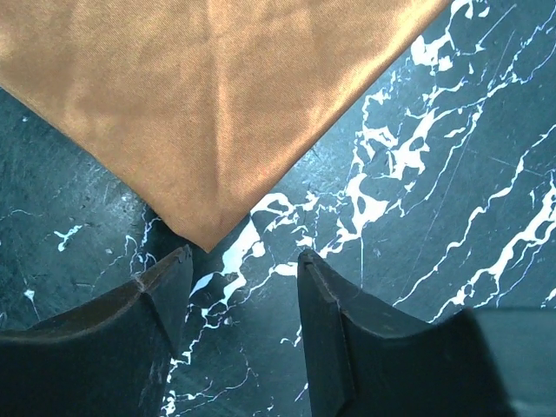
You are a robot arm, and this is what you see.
<question>The surface at [288, 397] — depth?</question>
<answer>About 0.225 meters.</answer>
<question>Need depth of the surface at [41, 171] from the camera.</question>
<answer>About 0.163 meters.</answer>
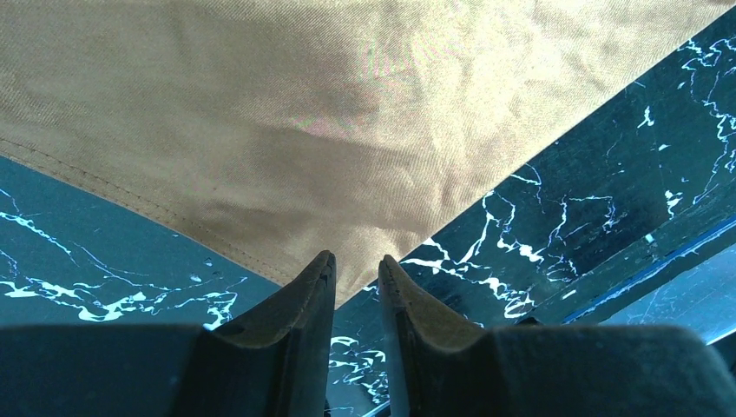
<question>The surface at [82, 138] — depth?</question>
<answer>About 0.122 meters.</answer>
<question>Need depth of the surface at [74, 379] from the camera.</question>
<answer>About 0.030 meters.</answer>
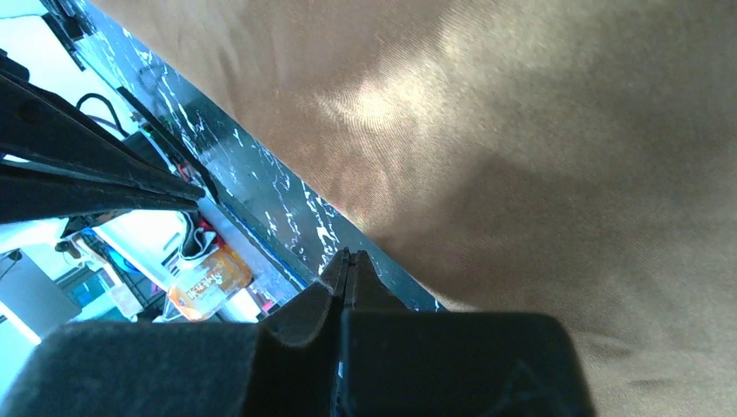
<question>The surface at [420, 271] — depth?</question>
<answer>About 0.156 meters.</answer>
<question>Need depth of the surface at [474, 201] from the camera.</question>
<answer>About 0.106 meters.</answer>
